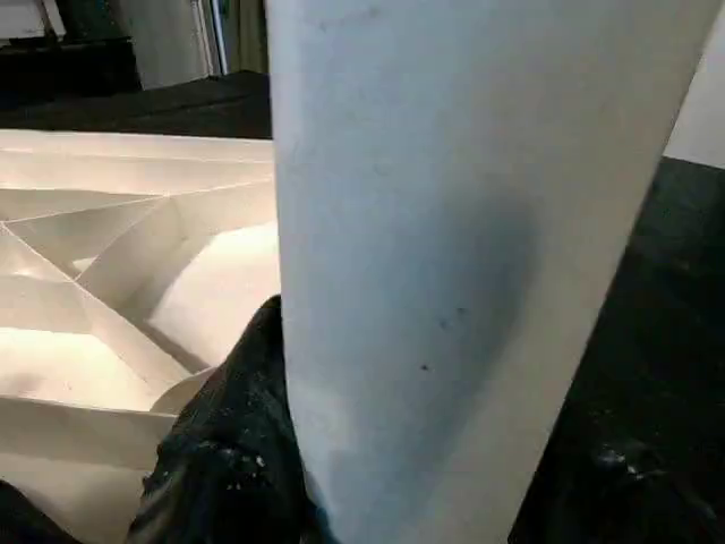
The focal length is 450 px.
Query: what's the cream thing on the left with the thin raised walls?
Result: a ribbed panel or molded part
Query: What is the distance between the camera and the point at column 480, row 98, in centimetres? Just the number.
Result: 3.9
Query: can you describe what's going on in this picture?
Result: a big smooth pale panel with a few dark specks fills the middle of the view. to the left there's a cream piece divided by thin crossing ribs, with something dark and wrinkled in front of it. the surfaces around them are mostly black.
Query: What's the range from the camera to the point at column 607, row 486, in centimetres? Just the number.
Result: 6.2
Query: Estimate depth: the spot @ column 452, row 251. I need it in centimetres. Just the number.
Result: 4.6
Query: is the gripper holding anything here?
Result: can't tell, no clear grip is visible
